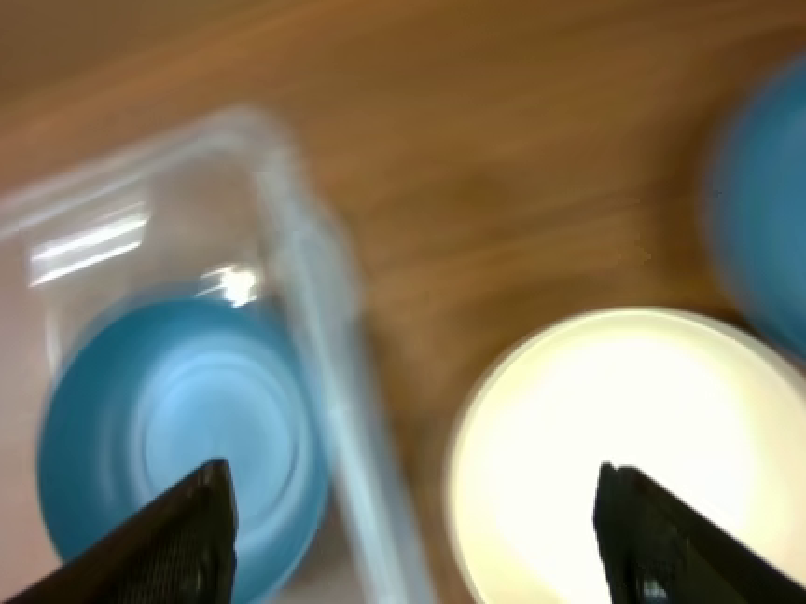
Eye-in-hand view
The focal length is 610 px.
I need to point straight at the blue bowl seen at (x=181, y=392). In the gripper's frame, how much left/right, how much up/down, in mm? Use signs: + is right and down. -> [-166, 169]
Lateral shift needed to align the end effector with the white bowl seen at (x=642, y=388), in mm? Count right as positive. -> 125
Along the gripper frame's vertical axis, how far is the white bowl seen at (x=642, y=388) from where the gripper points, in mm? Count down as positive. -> 145
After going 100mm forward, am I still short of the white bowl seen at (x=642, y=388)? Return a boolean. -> true
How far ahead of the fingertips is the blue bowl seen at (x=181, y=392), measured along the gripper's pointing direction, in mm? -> 254
